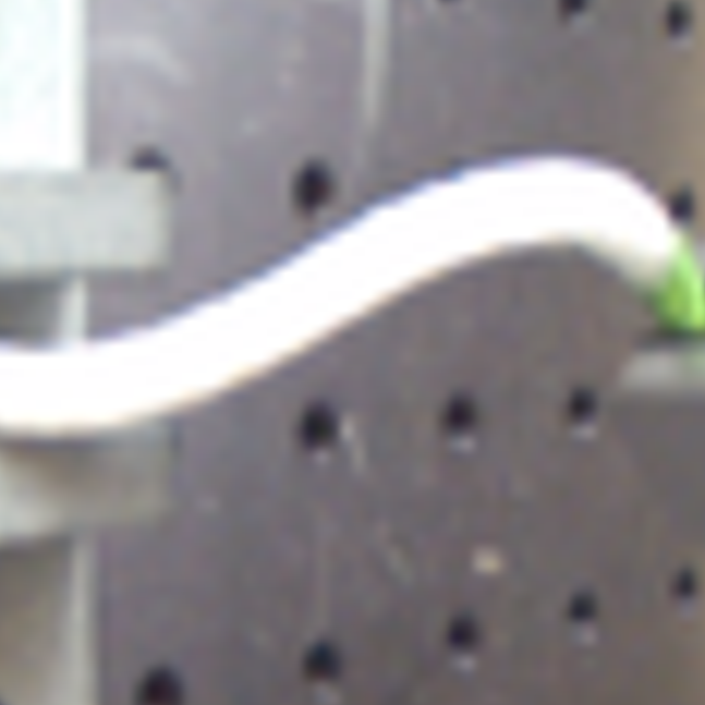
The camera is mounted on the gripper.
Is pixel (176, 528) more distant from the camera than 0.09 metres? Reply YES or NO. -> YES.
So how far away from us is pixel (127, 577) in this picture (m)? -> About 0.160 metres.
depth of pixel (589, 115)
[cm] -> About 20.5 centimetres.
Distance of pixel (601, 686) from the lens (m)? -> About 0.206 metres.
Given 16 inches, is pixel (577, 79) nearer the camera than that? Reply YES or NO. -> YES.
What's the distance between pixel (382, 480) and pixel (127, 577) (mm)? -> About 40 millimetres.
